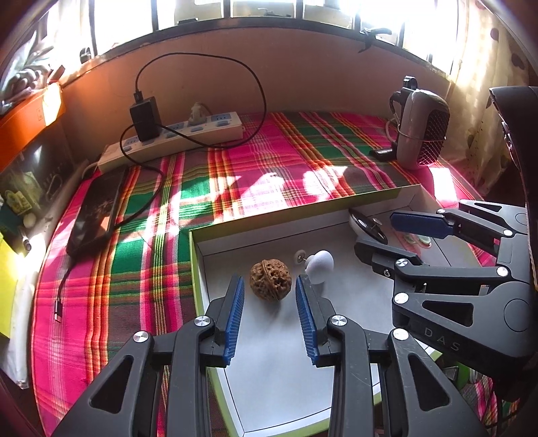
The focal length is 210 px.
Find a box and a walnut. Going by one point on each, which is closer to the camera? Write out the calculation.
Box: pixel (271, 390), depth ≈ 10.4 cm
Walnut: pixel (269, 275), depth ≈ 13.3 cm
Compare the depths: 10.4 < 13.3
Closer to the camera: box
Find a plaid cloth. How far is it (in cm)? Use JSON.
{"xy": [303, 158], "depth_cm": 27.1}
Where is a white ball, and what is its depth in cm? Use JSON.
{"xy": [320, 264], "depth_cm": 14.0}
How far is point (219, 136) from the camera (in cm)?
28.9
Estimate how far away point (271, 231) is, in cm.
17.0
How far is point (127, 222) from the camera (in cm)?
19.5
